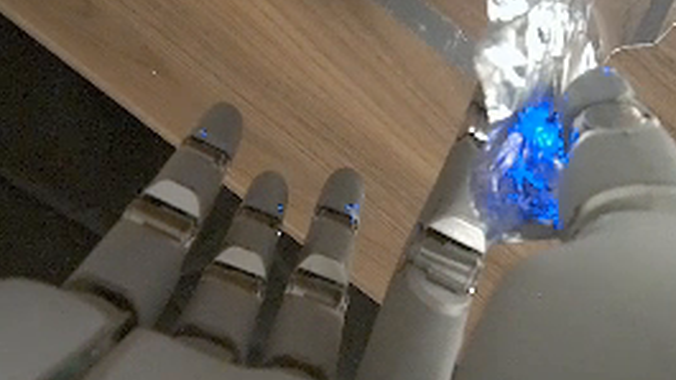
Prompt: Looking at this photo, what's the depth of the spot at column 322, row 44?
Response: 0.33 metres

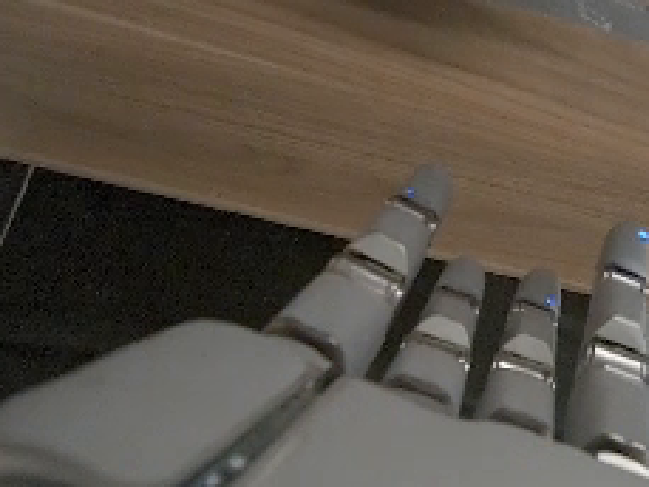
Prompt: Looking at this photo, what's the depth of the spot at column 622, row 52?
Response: 0.24 metres

